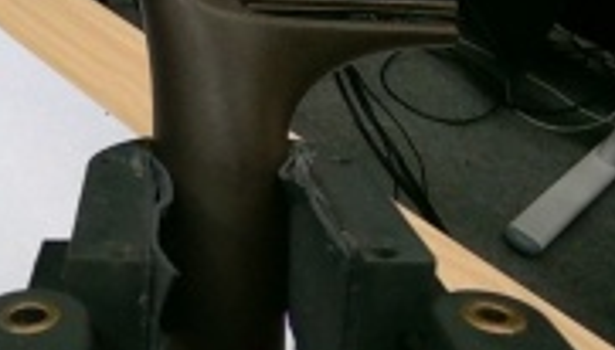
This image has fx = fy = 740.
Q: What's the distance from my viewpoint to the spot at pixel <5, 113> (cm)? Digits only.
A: 38.2
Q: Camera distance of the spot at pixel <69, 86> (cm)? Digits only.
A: 41.2
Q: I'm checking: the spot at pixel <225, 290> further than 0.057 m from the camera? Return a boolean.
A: True
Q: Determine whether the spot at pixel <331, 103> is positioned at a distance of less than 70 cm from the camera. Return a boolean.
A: False
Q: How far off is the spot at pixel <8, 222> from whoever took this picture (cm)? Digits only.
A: 32.8
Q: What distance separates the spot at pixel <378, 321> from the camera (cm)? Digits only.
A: 7.5
